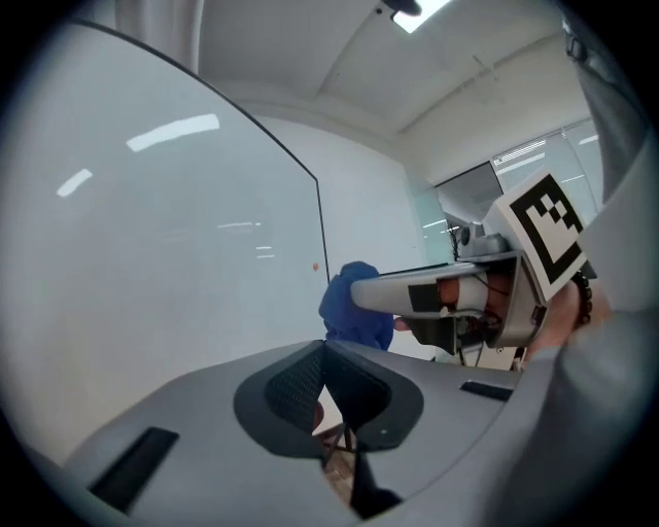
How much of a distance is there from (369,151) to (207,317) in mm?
1904

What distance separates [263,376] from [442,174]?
3.144m

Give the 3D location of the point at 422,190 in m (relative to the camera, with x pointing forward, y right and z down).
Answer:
(1.839, 1.303, -1.002)

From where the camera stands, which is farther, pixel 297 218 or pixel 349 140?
pixel 349 140

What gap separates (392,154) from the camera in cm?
185.7

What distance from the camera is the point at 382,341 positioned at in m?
0.148

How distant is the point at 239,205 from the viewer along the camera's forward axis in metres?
0.321

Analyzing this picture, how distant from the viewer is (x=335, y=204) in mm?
1112

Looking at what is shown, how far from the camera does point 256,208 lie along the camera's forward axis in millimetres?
373

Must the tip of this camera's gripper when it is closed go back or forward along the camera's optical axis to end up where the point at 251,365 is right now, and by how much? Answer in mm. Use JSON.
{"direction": "back", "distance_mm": 45}

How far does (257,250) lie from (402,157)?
268.2 cm

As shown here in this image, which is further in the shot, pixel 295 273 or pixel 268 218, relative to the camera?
pixel 295 273

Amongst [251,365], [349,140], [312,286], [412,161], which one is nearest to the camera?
[251,365]

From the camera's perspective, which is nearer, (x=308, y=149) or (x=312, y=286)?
(x=312, y=286)

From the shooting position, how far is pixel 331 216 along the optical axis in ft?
3.541

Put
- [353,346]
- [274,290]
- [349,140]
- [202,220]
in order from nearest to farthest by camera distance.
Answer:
1. [353,346]
2. [202,220]
3. [274,290]
4. [349,140]

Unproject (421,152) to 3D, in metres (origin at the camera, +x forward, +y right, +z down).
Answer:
(2.129, 1.627, -1.931)

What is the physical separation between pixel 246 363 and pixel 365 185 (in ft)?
4.901

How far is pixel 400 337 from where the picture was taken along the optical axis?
121.7 centimetres

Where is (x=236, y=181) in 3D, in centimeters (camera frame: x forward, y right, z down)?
(31.4, -21.9, -19.5)

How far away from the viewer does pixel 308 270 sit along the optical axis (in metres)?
0.572

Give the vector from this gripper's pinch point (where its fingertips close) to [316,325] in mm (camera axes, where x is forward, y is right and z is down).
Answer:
(454, -52, 184)

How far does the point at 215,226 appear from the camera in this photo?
26.4cm

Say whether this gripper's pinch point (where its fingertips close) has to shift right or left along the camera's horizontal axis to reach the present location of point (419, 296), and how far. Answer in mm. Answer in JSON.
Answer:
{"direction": "right", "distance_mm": 55}

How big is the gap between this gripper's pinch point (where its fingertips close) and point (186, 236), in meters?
0.286

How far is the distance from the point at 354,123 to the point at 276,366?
8.451 ft

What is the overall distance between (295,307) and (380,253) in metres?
0.971
